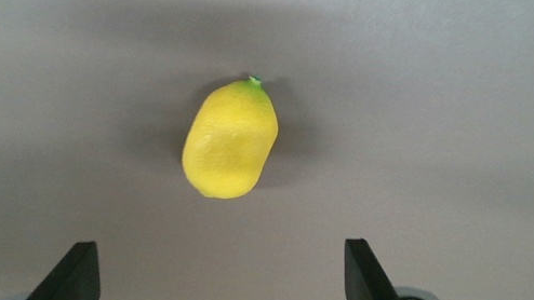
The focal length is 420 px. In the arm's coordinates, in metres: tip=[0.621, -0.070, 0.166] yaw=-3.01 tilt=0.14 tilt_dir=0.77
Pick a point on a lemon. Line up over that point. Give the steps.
Lemon: at (234, 130)
Going straight down, the gripper lands at: (252, 148)
Error right in the picture ≈ -0.011 m
Error up in the picture ≈ 0.013 m
Picture right, in the arm's axes = (cos(yaw), sin(yaw)) = (cos(-3.01), sin(-3.01)) = (-0.991, -0.131)
Picture up, in the arm's axes = (-sin(yaw), cos(yaw)) = (0.131, -0.991)
Move = error right × picture right + error up × picture up = -0.011 × (-0.991, -0.131) + 0.013 × (0.131, -0.991) = (0.013, -0.011) m
New position = tip + move = (0.621, -0.070) + (0.013, -0.011) = (0.634, -0.081) m
Length of the move = √(0.013² + (-0.011)²) = 0.017 m
Lined up before the move (within 0.02 m)? 0.017 < 0.02, so yes
